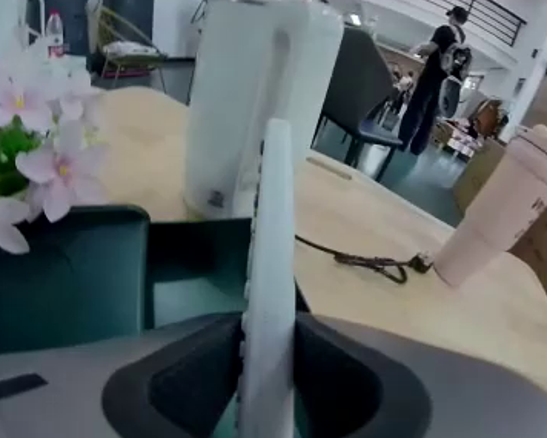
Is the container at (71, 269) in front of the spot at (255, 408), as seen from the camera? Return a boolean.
false
